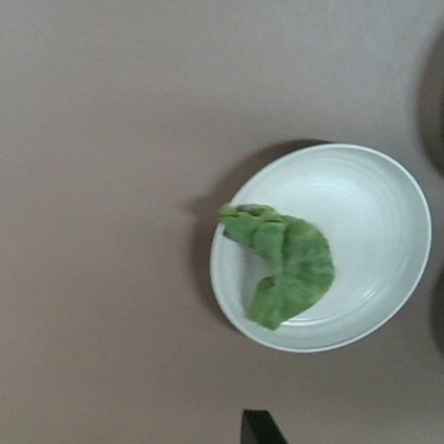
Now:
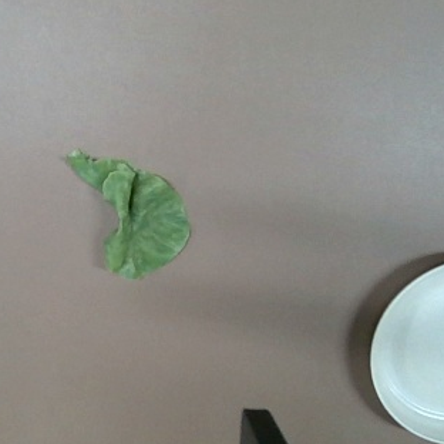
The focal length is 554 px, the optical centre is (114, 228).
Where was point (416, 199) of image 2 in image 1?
[263, 78]
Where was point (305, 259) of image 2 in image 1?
[137, 154]
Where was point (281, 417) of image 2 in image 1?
[121, 335]
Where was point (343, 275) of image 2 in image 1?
[182, 171]
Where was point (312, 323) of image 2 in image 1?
[149, 229]
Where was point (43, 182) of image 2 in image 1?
out of view
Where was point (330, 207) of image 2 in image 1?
[164, 89]
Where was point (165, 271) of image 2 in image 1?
out of view
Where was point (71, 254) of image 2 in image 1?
out of view
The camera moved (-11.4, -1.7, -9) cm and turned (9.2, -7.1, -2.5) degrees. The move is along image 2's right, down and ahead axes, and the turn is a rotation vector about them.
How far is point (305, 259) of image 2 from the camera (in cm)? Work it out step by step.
In image 1: (137, 154)
Lens distortion: small
Corrected for the turn = (137, 154) rotated by (-9.2, 7.1, 2.5) degrees = (207, 246)
Parallax in x = 207 - 305 = -98 px
Pixels from centre = 207 - 114 = 93 px
Depth = (focal length * move right - pixels from centre * move ahead) / parallax = (554 * (-11.4) - 93 * (-9)) / (-98) = (-6315.6 - (-837)) / (-98) = -5478.6 / (-98) = 55.9 cm
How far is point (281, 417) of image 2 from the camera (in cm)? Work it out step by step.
In image 1: (121, 335)
Lens distortion: small
Corrected for the turn = (121, 335) rotated by (-9.2, 7.1, 2.5) degrees = (185, 434)
Parallax in x = 185 - 281 = -96 px
Pixels from centre = 185 - 114 = 71 px
Depth = (focal length * move right - pixels from centre * move ahead) / parallax = (554 * (-11.4) - 71 * (-9)) / (-96) = (-6315.6 - (-639)) / (-96) = -5676.6 / (-96) = 59.1 cm
